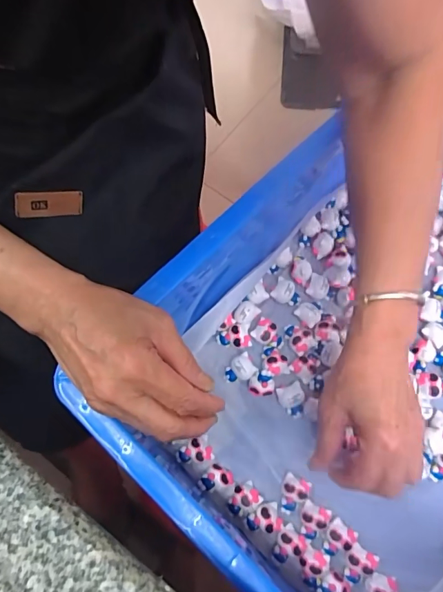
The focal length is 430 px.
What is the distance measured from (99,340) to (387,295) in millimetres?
212

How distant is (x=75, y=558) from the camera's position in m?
0.166

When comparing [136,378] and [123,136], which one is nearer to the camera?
[136,378]

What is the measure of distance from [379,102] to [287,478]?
12.73 inches

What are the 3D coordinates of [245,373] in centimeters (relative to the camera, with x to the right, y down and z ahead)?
(2.4, 8.0, 42.8)

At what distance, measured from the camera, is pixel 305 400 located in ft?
1.393

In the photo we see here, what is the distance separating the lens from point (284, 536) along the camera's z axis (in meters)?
0.374

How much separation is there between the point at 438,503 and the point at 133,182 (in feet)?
1.407

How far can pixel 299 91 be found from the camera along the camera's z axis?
1142 millimetres

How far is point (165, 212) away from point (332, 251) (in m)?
0.187

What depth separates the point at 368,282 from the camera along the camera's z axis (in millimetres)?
331

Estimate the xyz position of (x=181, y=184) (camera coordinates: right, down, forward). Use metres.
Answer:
(-0.043, -0.115, 0.463)

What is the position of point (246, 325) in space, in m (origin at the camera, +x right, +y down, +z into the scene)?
(0.025, 0.032, 0.452)

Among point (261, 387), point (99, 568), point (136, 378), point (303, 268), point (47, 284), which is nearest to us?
point (99, 568)

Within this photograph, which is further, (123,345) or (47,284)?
(47,284)

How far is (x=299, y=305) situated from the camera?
0.462 meters

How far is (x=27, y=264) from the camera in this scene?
10.82 inches

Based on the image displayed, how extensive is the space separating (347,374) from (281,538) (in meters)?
0.172

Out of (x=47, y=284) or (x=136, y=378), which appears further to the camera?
(x=47, y=284)

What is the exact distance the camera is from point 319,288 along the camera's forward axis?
46.8cm

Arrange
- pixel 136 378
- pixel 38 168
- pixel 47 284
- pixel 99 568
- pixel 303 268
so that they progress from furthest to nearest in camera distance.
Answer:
pixel 303 268 > pixel 38 168 > pixel 47 284 > pixel 136 378 > pixel 99 568

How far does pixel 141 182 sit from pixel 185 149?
2.38 inches

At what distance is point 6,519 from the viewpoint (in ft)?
0.557
